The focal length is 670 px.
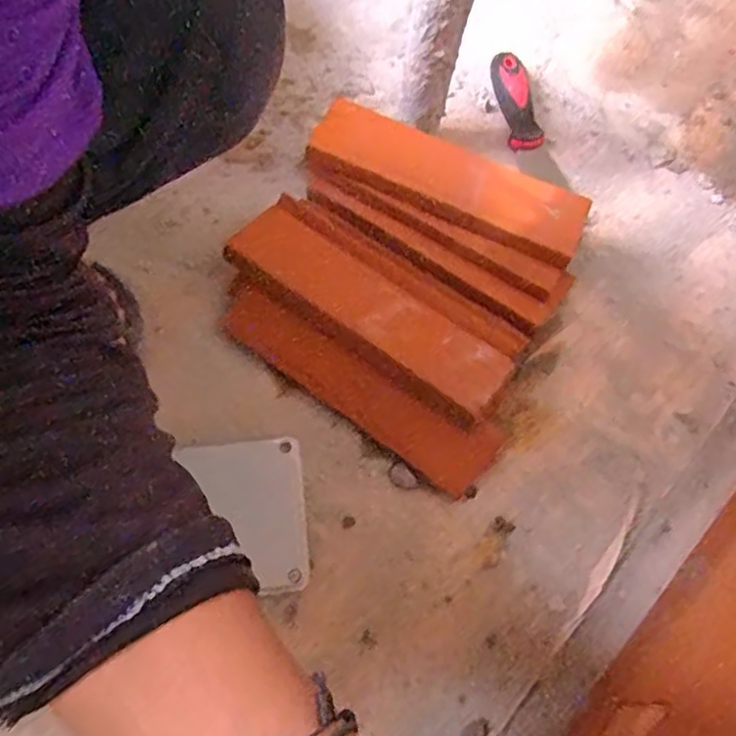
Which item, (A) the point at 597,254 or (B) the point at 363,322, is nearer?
(B) the point at 363,322

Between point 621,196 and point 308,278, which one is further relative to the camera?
point 621,196

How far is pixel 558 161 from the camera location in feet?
2.201

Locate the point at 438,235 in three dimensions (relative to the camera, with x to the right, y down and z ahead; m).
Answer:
(0.059, -0.110, 0.555)

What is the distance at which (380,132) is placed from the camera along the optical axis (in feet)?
1.834

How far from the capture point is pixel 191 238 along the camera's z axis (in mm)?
608

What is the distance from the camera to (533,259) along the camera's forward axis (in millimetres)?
536

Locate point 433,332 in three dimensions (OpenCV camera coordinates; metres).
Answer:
(0.049, -0.027, 0.504)

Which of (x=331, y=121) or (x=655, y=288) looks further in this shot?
(x=655, y=288)

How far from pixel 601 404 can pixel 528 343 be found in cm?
8.8

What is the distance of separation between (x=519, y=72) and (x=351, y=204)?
24.8 cm

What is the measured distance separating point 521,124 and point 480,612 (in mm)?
458

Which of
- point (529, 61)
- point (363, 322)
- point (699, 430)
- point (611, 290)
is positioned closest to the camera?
point (363, 322)

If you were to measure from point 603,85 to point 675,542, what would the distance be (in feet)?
1.570

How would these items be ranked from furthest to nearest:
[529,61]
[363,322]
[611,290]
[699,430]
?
[529,61], [611,290], [699,430], [363,322]

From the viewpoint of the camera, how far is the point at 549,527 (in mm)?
521

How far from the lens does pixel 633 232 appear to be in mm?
645

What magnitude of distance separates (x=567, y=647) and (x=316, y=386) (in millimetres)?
257

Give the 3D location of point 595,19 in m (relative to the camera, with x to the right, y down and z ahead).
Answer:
(0.256, -0.393, 0.755)

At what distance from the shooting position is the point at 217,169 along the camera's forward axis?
630mm

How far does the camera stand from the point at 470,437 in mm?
470

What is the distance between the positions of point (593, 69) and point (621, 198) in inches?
6.71

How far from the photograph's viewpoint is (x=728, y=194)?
66.3cm
